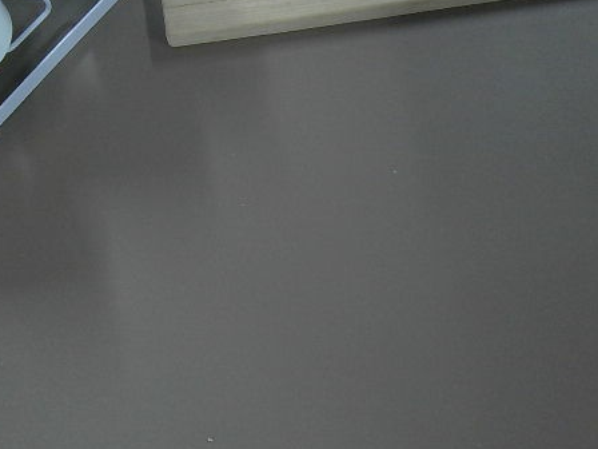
Is the point at (505, 221) nearer than 20 cm to the camera or not? Return a boolean.
Answer:
false
what is distance of the point at (78, 34) to the camera
(in cm) Round it.
Answer:
40 cm
Where along the depth axis is the point at (450, 15), counting from the camera? (in cm) Round it.
Answer:
43 cm
Let me know the depth of the point at (210, 233). (in cm) Round it.
Answer:
39 cm
Is the point at (410, 157) less than 30 cm from the camera? Return a boolean.
Answer:
false
